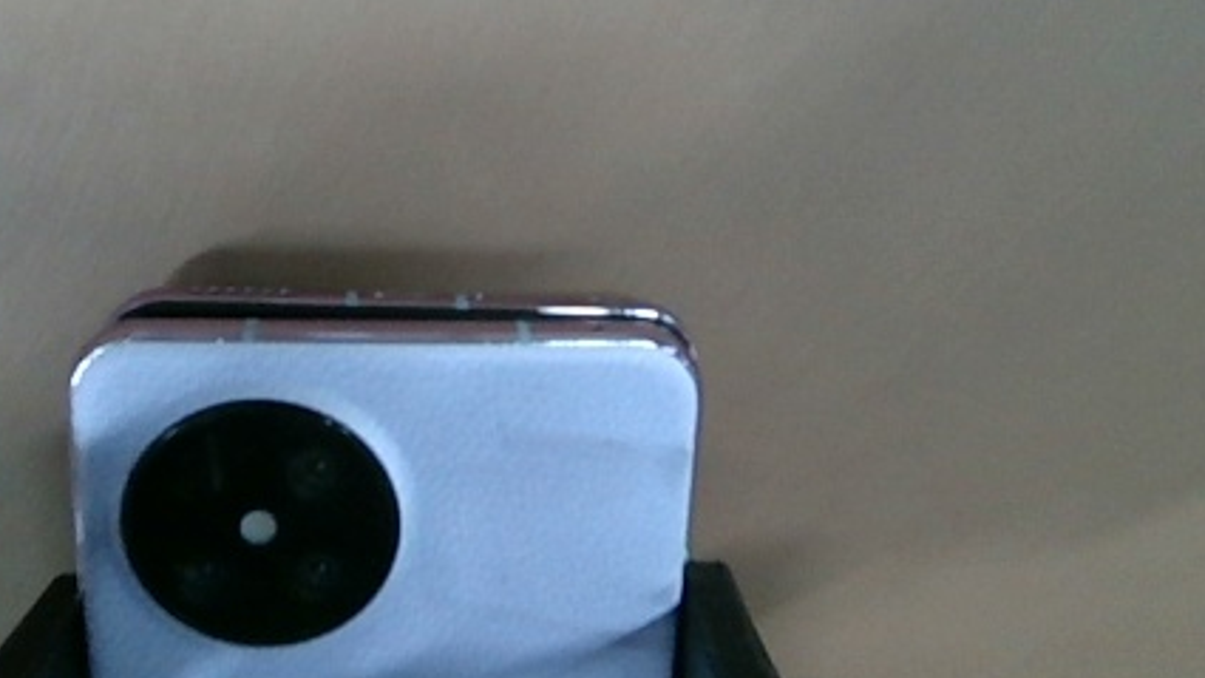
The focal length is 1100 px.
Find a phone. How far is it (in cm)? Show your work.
Position in the image: (384, 523)
Edge pixels: (83, 582), (679, 582)
Span in the image = 679 − 83 = 596 px
Actual span ≈ 7.3 cm
Distance from the camera = focal length × actual span ÷ span in the image = 1100 × 7.3 ÷ 596 = 13.5 cm
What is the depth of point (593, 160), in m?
0.143
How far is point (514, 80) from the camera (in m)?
0.140
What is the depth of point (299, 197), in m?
0.142
